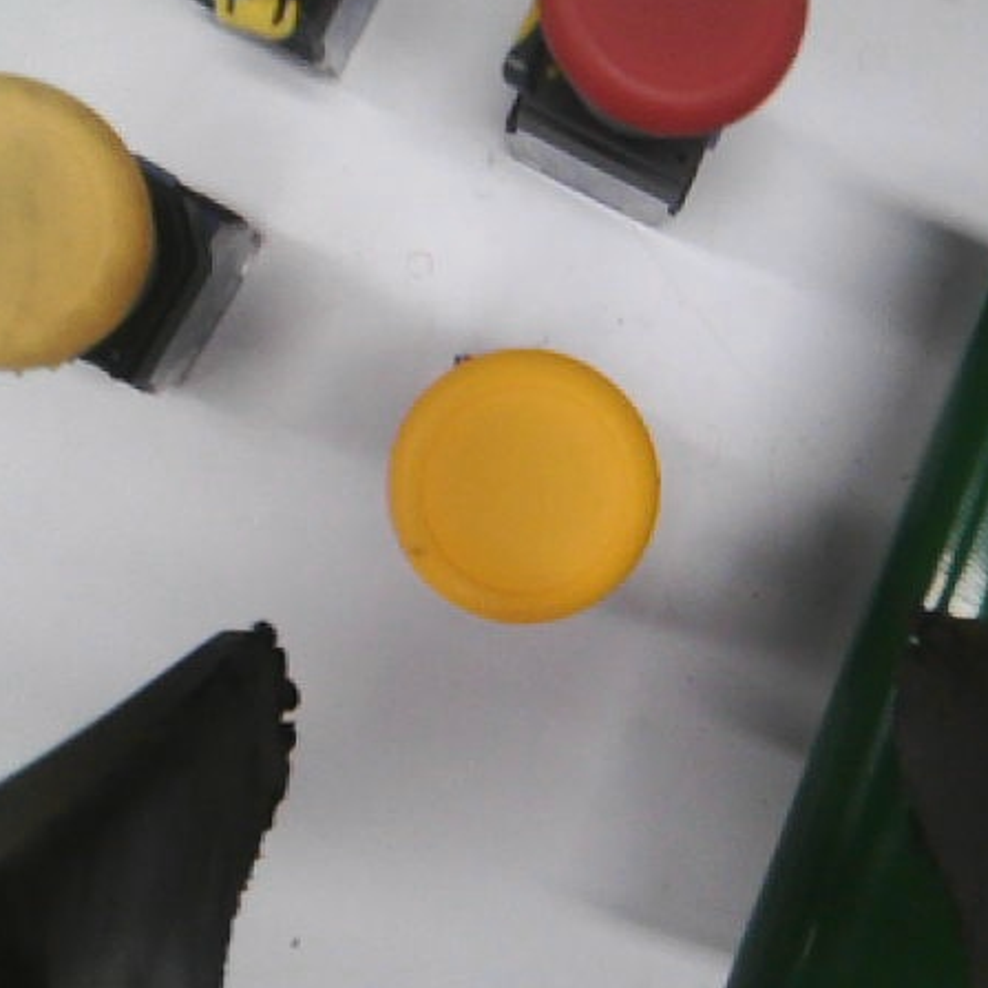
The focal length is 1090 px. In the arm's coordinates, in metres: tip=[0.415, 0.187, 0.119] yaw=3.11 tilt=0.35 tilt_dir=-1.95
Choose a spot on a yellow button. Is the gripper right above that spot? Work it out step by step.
Yellow button: pixel (524, 471)
Where the gripper would land: (509, 588)
Offset right in the image: about -0.004 m
Offset up in the image: about 0.029 m
Image right, in the arm's axes = (cos(yaw), sin(yaw)) = (cos(3.11), sin(3.11)) = (-1.000, 0.032)
Image up, in the arm's axes = (-sin(yaw), cos(yaw)) = (-0.032, -1.000)
Move = offset right * image right + offset up * image up = -0.004 * (-1.000, 0.032) + 0.029 * (-0.032, -1.000) = (0.003, -0.029) m
Goal = tip + move = (0.415, 0.187) + (0.003, -0.029) = (0.418, 0.158) m
Length of the move = sqrt(0.003^2 + (-0.029)^2) = 0.029 m
Lined up (within 0.02 m)? 0.029 >= 0.02, so no
